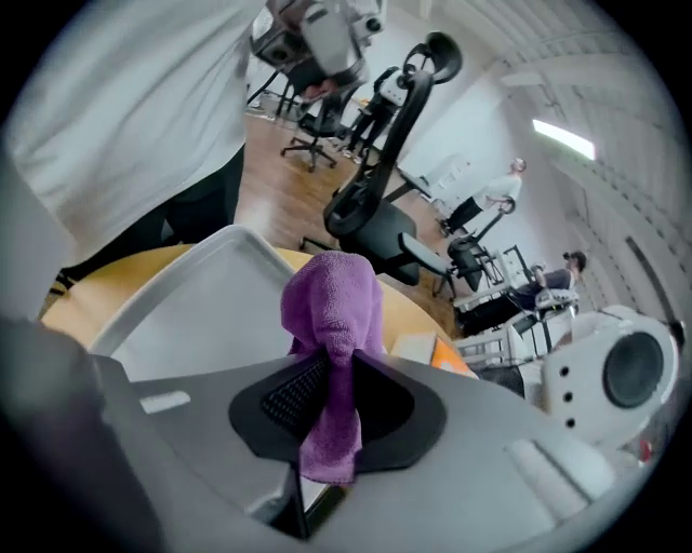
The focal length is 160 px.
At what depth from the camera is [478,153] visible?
2.03 meters

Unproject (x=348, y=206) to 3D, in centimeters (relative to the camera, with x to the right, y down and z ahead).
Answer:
(2.0, -27.5, 66.6)

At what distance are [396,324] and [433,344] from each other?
0.08 meters

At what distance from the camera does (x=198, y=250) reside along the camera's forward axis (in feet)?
0.45

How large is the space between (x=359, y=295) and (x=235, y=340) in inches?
5.23

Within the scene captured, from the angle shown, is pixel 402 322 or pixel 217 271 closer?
pixel 217 271

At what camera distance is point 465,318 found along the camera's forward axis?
166.9cm

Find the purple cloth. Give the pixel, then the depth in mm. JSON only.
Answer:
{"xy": [331, 314], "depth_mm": 101}

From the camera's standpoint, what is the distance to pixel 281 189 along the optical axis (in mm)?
1262

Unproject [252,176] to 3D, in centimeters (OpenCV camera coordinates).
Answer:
(-78.1, -81.0, 116.8)

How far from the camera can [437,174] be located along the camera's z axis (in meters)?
2.69

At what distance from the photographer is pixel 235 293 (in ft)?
0.51

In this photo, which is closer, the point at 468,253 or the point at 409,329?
the point at 409,329

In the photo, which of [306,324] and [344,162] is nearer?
[306,324]

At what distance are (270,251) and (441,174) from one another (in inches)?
145.60

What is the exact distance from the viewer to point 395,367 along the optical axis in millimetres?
77

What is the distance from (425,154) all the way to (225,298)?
3.66 meters

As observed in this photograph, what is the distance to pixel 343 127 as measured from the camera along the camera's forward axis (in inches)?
51.16
